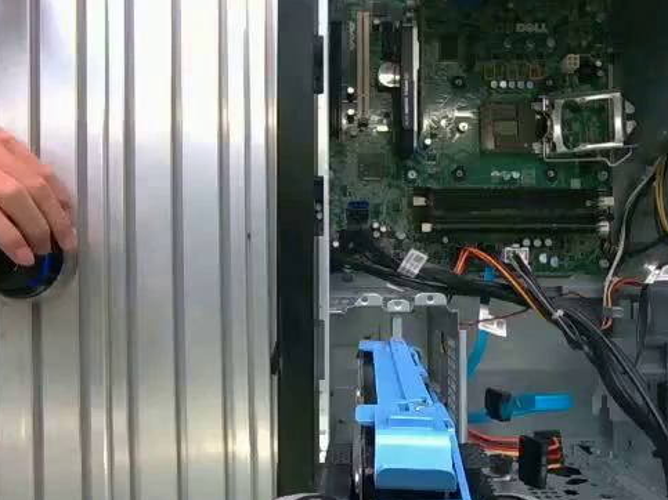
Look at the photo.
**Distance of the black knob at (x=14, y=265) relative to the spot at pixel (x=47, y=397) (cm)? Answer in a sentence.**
Measured in 3D, the distance from the spot at pixel (x=47, y=397) to the black knob at (x=14, y=265) is 12.3 centimetres.

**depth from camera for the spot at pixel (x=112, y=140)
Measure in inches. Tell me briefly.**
The depth of the spot at pixel (x=112, y=140) is 18.7 inches.

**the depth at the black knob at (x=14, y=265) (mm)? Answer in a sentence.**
The range from the camera to the black knob at (x=14, y=265) is 419 millimetres.

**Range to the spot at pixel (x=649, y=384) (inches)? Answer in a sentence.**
The range from the camera to the spot at pixel (x=649, y=384) is 17.1 inches.

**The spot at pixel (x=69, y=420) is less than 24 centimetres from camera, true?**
Nope

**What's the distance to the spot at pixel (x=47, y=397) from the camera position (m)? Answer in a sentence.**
Measured from the camera, the spot at pixel (x=47, y=397) is 0.470 metres away.

